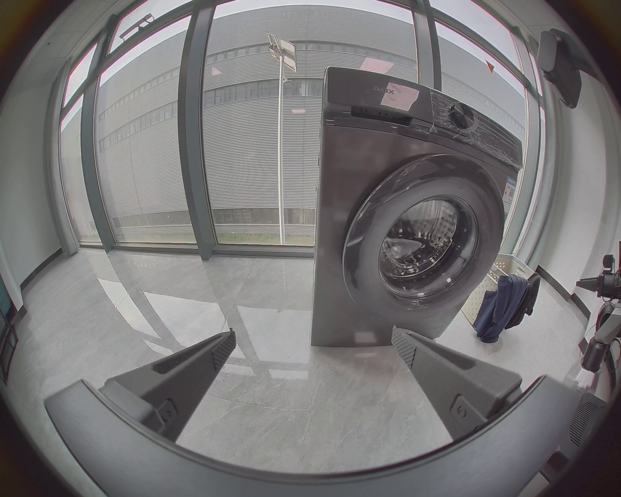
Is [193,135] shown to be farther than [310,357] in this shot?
Yes

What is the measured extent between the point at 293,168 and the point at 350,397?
1.158 m

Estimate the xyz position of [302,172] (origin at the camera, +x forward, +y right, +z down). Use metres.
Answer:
(0.997, -0.047, -0.470)

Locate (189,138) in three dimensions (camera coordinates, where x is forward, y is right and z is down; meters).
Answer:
(0.772, -0.731, -0.670)

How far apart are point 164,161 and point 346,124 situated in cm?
134.0

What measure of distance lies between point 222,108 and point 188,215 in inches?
31.31

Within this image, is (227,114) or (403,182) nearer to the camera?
(403,182)

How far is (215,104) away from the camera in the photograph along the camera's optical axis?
0.774 meters

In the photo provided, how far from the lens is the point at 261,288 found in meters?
0.918

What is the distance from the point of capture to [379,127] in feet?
0.851

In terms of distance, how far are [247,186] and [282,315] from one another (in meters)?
0.828

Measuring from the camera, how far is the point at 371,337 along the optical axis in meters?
0.561

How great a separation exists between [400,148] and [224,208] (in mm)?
1149

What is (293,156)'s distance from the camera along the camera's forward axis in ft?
3.103

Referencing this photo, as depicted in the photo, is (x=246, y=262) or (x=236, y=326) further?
(x=246, y=262)

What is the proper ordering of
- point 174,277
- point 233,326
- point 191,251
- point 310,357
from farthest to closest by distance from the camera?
point 191,251 → point 174,277 → point 233,326 → point 310,357

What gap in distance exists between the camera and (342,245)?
38.3 centimetres

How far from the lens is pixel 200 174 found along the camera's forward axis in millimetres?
948

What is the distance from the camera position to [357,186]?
1.049ft

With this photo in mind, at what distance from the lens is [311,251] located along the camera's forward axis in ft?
3.924

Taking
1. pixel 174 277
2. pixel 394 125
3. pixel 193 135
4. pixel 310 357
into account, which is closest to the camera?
pixel 394 125

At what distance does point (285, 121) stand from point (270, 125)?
9.2cm

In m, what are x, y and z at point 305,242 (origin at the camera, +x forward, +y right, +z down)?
(1.233, -0.034, -0.040)
